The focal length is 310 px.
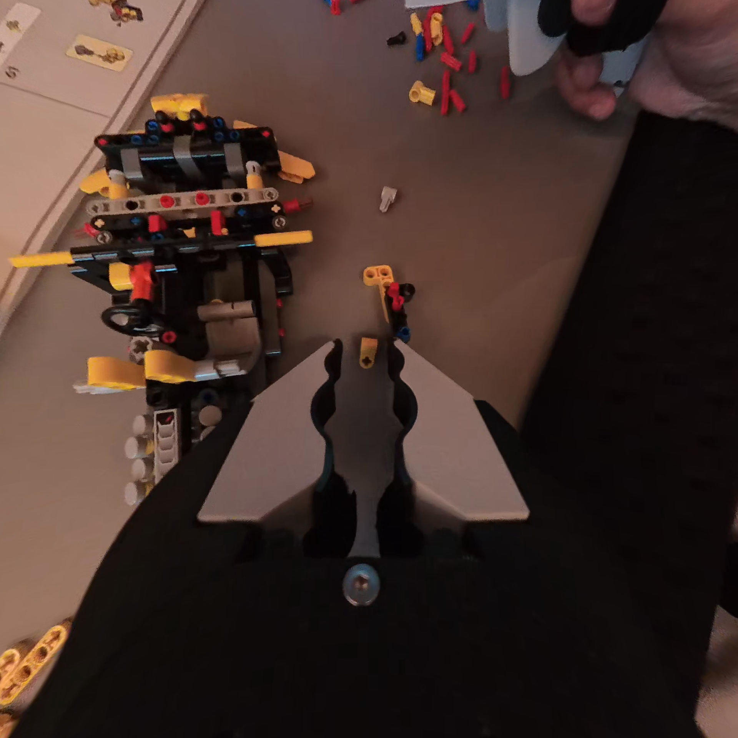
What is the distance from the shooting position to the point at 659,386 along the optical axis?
0.152 meters

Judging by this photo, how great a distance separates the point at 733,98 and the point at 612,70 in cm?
6.5

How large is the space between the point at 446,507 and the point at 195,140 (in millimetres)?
198

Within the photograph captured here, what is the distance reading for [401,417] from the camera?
0.114 metres

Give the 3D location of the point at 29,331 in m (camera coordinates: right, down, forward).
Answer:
(-0.171, -0.019, 0.156)

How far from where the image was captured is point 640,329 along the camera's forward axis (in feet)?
0.518

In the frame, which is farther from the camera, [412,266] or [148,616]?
[412,266]

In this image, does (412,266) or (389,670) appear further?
(412,266)

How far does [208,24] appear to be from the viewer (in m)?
0.203

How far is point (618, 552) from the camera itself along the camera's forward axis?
13.5cm

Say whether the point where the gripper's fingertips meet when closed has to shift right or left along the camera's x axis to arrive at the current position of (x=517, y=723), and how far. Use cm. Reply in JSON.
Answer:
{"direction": "right", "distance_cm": 1.8}

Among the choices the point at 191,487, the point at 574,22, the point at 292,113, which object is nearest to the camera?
the point at 191,487

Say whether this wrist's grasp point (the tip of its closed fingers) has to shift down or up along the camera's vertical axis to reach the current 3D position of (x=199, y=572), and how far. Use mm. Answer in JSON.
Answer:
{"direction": "down", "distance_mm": 50}

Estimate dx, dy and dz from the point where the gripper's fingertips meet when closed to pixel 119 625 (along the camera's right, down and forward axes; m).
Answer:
(-0.039, 0.054, -0.104)

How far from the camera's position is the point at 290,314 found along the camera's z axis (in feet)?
0.551

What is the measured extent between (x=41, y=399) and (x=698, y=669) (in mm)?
315

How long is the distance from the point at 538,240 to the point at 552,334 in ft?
0.195

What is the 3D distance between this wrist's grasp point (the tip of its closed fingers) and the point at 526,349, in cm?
9.0

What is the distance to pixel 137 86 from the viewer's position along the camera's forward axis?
0.612ft

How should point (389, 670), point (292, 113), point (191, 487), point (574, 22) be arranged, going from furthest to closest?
point (292, 113)
point (574, 22)
point (191, 487)
point (389, 670)

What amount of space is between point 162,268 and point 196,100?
95 millimetres

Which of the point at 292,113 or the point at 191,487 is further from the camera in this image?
the point at 292,113

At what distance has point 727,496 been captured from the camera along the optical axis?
0.144 m

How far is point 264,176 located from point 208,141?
0.108 feet

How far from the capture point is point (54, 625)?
0.434 ft

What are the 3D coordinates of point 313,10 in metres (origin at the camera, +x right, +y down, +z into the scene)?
(-0.038, -0.244, 0.211)

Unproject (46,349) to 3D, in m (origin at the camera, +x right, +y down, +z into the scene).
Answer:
(-0.161, -0.010, 0.155)
